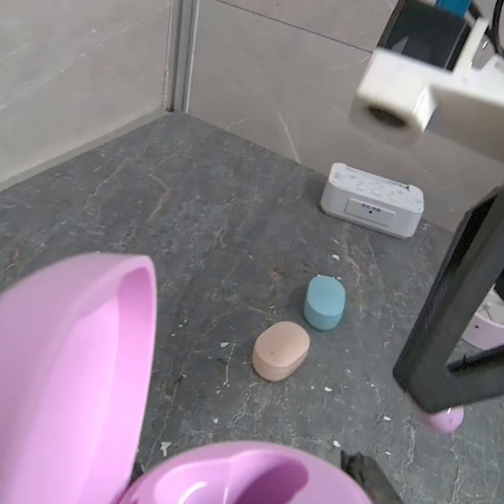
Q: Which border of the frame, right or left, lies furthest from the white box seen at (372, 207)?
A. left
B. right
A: A. left
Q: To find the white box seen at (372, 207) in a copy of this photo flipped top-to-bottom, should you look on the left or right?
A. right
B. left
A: A. right
